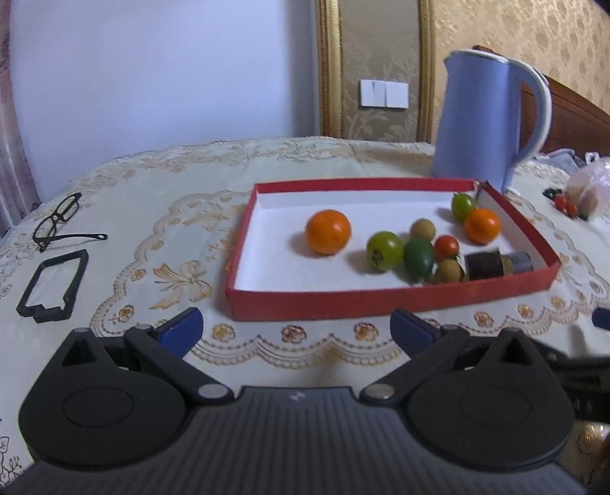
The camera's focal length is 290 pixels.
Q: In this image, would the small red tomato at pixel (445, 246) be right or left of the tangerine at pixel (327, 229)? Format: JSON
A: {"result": "right"}
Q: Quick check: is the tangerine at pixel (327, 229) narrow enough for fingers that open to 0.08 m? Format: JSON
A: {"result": true}
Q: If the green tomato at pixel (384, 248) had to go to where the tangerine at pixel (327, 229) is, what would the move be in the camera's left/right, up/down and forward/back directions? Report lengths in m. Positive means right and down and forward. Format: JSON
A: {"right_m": -0.046, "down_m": -0.017, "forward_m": 0.021}
